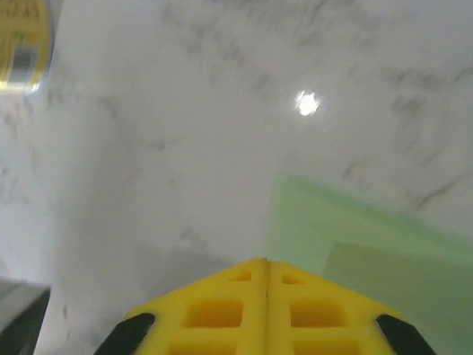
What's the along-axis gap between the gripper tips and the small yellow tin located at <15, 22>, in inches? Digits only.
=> 4.9
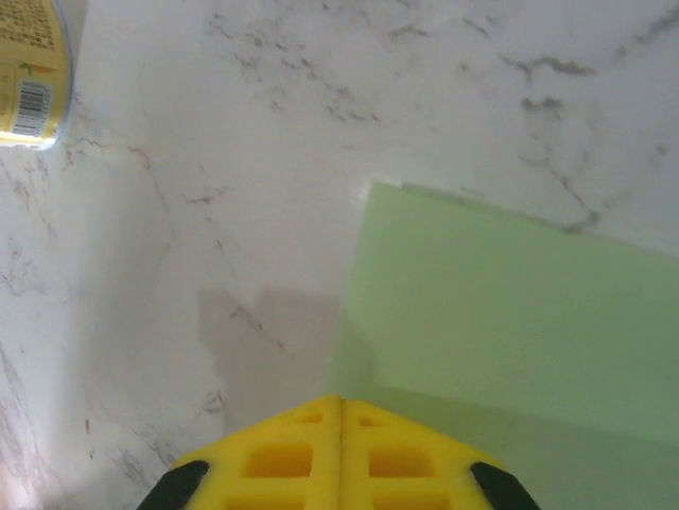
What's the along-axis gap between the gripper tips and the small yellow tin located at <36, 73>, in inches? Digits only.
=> 4.8
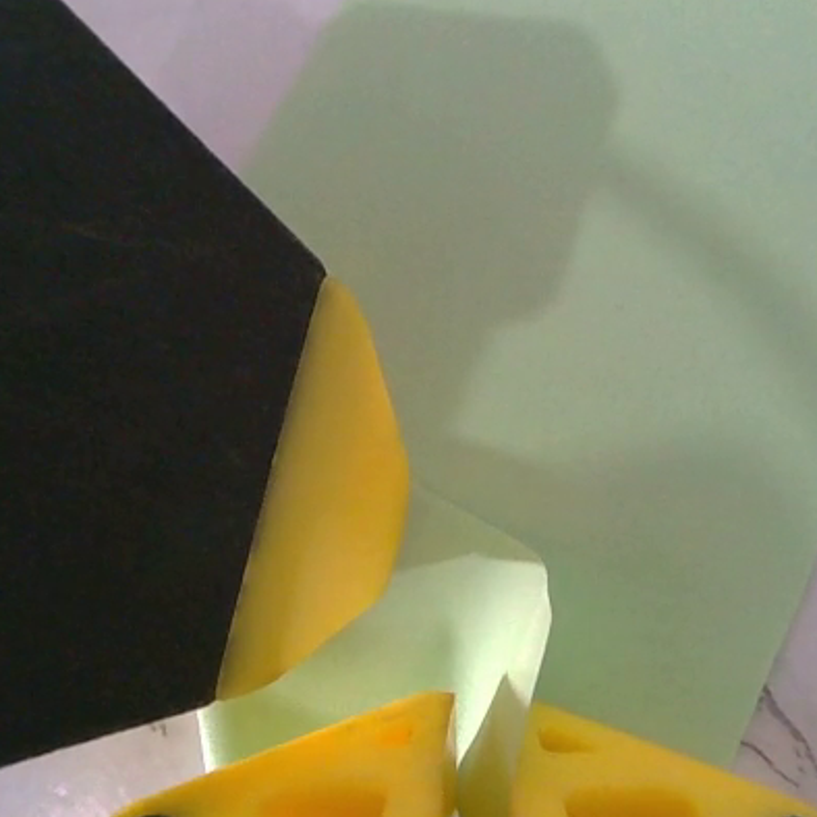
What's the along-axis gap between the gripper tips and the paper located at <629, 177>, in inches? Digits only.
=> 2.0
